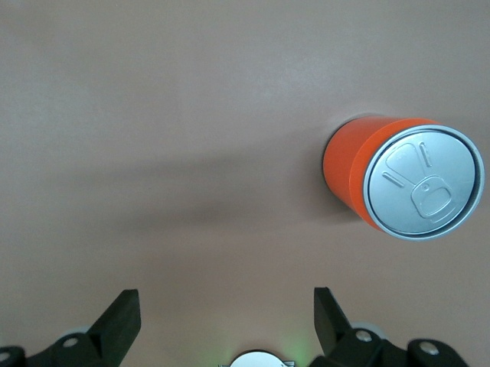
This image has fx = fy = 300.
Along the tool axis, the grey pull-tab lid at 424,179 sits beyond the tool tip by 9 inches.
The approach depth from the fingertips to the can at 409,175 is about 10 inches.
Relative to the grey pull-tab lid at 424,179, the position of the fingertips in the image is lower.
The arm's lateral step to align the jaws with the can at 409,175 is 9 inches to the right.
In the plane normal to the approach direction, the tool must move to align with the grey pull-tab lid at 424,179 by 10 inches to the right and 2 inches up.
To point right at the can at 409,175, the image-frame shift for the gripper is up.
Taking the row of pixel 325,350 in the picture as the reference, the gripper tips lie above it.
